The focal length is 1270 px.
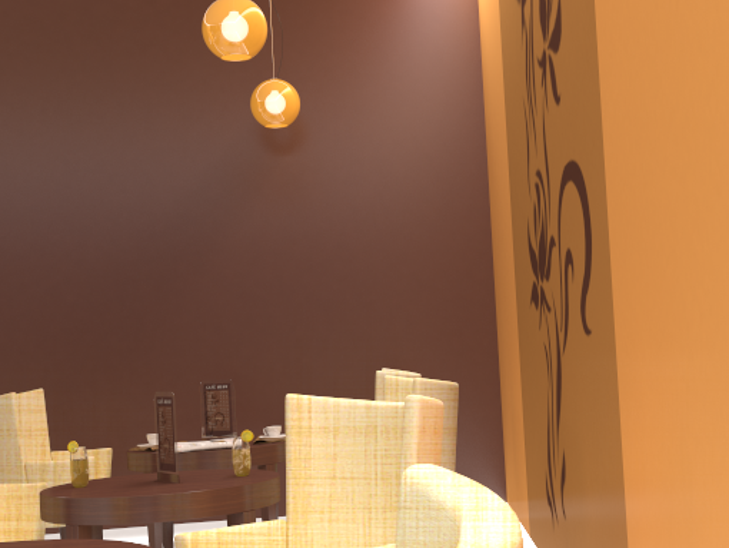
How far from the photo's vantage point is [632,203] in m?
3.17

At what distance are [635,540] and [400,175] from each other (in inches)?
199

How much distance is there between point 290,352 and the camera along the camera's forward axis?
8159 millimetres

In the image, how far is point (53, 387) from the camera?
316 inches

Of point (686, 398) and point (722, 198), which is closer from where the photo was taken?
point (722, 198)

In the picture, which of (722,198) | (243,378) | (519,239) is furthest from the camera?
(243,378)

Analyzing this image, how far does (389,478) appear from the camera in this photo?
3.36m

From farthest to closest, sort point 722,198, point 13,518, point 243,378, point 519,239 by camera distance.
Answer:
1. point 243,378
2. point 519,239
3. point 13,518
4. point 722,198

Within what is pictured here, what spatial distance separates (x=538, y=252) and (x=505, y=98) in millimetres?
1469

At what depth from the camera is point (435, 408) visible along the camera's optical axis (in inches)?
118

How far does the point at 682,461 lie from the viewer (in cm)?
273

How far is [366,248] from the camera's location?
26.9 feet

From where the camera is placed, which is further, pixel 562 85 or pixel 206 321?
pixel 206 321

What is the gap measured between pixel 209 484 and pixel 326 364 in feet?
11.8

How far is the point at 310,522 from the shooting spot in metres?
3.46

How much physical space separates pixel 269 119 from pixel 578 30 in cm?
386

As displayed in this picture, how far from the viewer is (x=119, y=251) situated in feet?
26.7

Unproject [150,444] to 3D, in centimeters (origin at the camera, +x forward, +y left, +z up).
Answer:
(662, 110, -88)

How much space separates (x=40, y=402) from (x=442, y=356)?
8.39ft

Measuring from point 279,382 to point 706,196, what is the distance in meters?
5.94

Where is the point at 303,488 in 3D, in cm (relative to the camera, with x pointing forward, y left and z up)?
(348, 17, -59)

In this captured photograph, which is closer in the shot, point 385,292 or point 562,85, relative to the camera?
point 562,85

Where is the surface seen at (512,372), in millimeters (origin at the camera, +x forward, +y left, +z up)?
(7136, -839, -559)
